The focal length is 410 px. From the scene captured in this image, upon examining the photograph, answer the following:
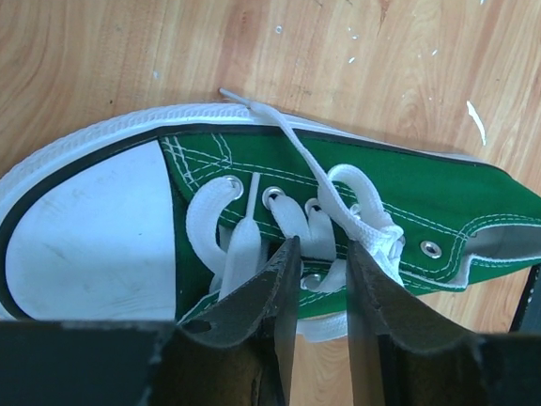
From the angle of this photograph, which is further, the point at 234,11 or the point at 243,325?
the point at 234,11

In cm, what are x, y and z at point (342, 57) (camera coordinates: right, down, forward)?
(3.5, -7.1, 19.5)

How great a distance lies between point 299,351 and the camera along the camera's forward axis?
228 mm

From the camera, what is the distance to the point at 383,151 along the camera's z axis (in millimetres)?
181

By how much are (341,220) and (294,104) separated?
0.072 metres

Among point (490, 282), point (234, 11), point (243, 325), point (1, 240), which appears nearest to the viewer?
point (243, 325)

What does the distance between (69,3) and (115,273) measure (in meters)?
0.096

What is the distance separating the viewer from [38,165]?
0.432 ft

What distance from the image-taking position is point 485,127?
24.1 centimetres

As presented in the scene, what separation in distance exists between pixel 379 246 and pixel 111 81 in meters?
0.119

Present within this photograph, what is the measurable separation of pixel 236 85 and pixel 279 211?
0.066 metres

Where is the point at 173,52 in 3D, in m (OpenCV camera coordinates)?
(-0.038, -0.060, 0.168)

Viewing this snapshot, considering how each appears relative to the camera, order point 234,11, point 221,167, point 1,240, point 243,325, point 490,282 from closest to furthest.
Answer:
point 243,325 < point 1,240 < point 221,167 < point 234,11 < point 490,282

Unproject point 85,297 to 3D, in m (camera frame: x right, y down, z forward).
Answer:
(-0.057, 0.030, 0.136)

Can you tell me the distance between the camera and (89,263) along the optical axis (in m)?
0.134

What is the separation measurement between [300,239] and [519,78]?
20.2 centimetres

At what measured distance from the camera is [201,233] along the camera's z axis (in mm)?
140

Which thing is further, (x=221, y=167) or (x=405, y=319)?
(x=221, y=167)

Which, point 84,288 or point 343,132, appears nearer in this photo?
point 84,288

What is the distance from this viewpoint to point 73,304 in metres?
0.136

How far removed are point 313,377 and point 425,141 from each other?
15.3 centimetres

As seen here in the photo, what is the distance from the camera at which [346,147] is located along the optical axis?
0.173 meters

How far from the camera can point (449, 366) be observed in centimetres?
3.7
